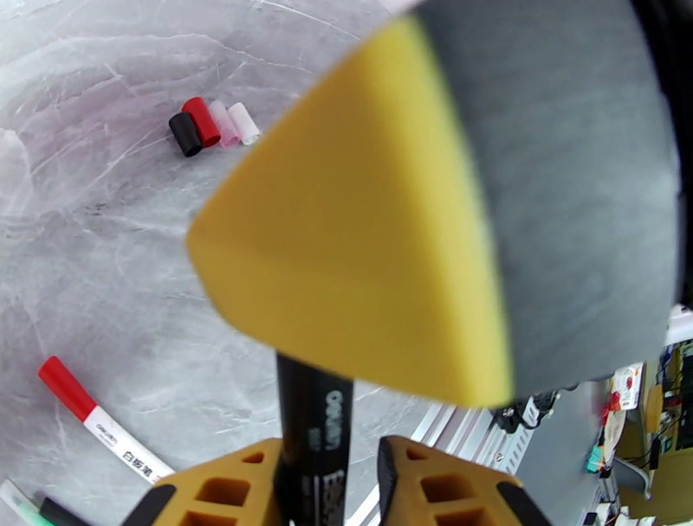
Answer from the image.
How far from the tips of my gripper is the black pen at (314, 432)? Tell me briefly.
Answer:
The distance from the fingertips to the black pen at (314, 432) is 2.8 centimeters.
